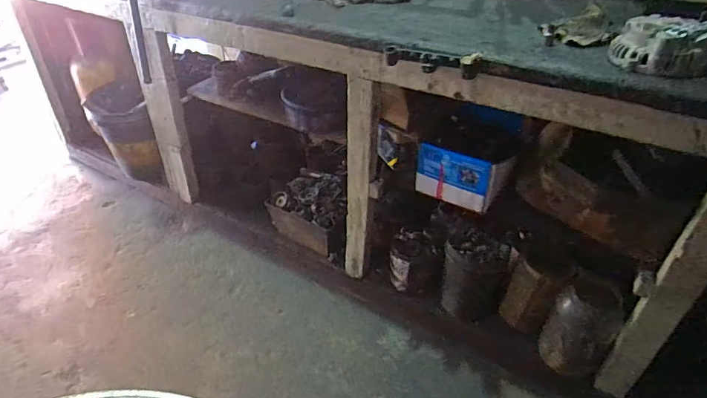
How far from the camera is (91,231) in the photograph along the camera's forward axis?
1645mm

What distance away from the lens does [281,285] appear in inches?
57.90

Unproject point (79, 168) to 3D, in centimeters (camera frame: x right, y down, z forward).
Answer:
(-128.2, -14.1, 201.6)

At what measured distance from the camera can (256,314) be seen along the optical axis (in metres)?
1.37

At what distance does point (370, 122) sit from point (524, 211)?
17.61 inches

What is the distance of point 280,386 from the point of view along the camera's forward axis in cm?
116.0

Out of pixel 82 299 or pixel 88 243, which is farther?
pixel 88 243

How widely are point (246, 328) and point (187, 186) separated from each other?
621 millimetres

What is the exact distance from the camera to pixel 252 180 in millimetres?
1703

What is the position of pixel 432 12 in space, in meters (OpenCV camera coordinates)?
(0.191, -0.452, 1.044)

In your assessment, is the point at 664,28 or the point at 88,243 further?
the point at 88,243

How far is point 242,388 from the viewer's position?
1.15 meters

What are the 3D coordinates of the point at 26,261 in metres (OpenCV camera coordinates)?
(-1.154, 0.221, 1.519)

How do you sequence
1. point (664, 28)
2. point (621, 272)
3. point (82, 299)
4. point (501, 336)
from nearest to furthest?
point (664, 28) < point (621, 272) < point (501, 336) < point (82, 299)

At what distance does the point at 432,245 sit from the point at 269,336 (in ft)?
1.83

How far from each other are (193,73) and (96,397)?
5.041 ft

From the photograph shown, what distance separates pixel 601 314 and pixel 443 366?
416mm

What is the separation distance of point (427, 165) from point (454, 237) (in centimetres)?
21.6

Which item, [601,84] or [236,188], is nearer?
[601,84]

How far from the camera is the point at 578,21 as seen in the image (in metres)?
0.88

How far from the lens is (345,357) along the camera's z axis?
1.24m

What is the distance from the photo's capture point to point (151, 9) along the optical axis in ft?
4.10

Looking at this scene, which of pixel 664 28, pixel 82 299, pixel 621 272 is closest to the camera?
pixel 664 28
